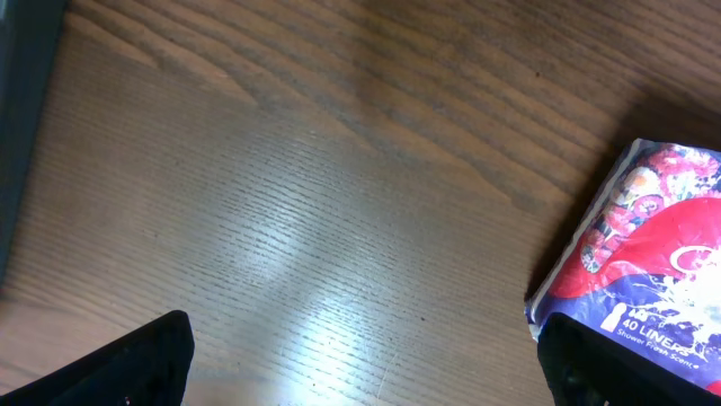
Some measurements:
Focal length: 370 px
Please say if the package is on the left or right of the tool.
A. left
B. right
B.
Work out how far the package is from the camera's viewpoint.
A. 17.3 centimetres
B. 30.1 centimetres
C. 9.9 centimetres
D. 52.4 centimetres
A.
